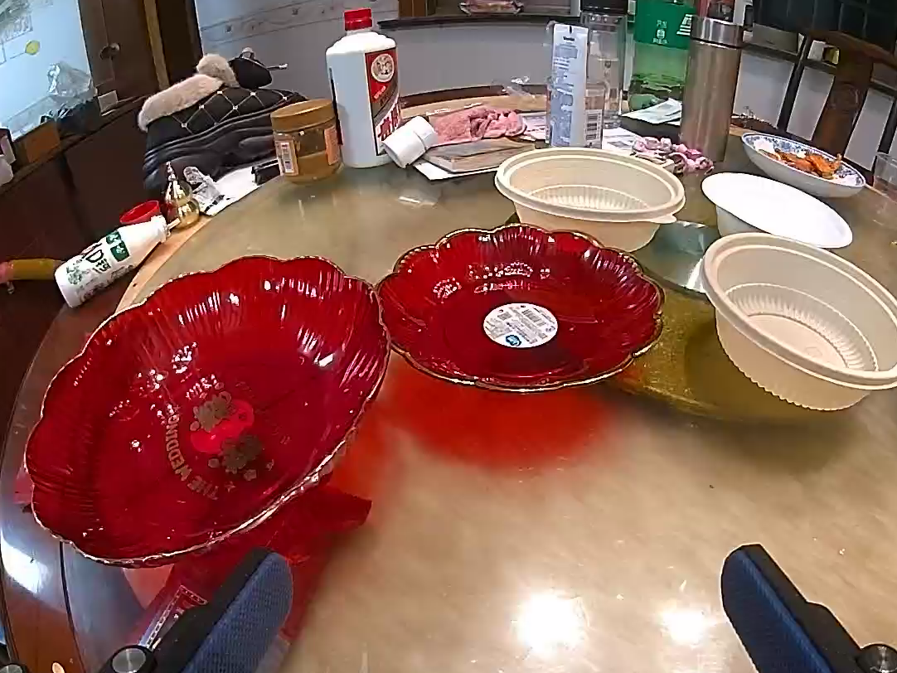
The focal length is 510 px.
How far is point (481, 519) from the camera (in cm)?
25.3
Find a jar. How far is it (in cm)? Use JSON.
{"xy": [305, 142], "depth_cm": 46.4}
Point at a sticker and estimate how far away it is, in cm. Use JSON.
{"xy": [523, 310], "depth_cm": 31.5}
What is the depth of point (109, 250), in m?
0.406
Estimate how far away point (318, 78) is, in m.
1.480
